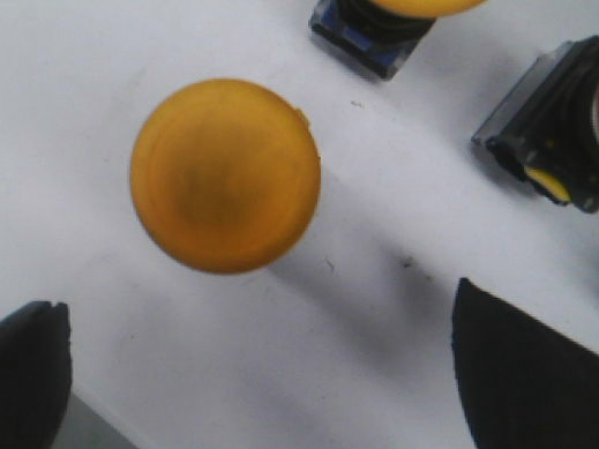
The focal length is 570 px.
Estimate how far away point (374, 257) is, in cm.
18.7
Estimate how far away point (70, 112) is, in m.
0.190
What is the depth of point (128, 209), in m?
0.191
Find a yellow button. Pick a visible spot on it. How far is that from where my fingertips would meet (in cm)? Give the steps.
Where the fingertips would meet: pixel (257, 369), depth ≈ 11.6 cm
Yellow button: pixel (226, 164), depth ≈ 11.1 cm
Forward = object depth - fingertip depth = 11.1 - 11.6 = -0.5 cm
Right of the fingertips ≈ -0.6 cm
Down from the fingertips ≈ -4.1 cm
Straight-line distance = √(forward² + right² + down²) = √((-0.5)² + (-0.6)² + (-4.1)²) = 4.2 cm
